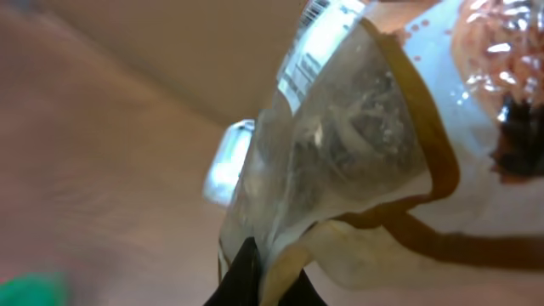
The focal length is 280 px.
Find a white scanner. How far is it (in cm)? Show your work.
Pixel: (226, 163)
Opposite edges: (214, 202), (241, 121)
Span in pixels = sqrt((241 - 214)^2 + (202 - 121)^2) = 85 px
True span: about 14.3 cm
Distance = focal length * true span / span in pixels = 280 * 14.3 / 85 = 47.1 cm
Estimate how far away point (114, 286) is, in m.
0.36
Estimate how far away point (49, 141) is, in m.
0.45
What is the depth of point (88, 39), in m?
0.59
